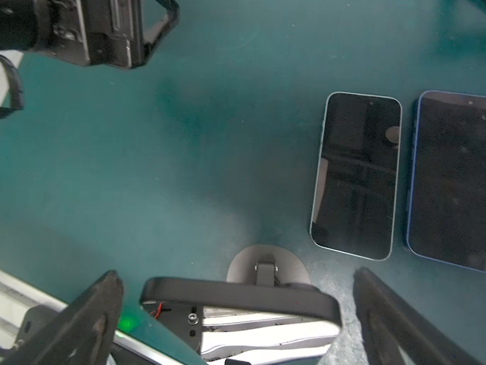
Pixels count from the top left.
Suppose the image is cut down the middle and the two halves trade places. Would the phone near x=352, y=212 then sit in the left-hand half? Return JSON.
=> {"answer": "yes"}
Starting from the centre of the picture, which direction leads toward the phone, left or right? Return JSON.
=> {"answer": "right"}
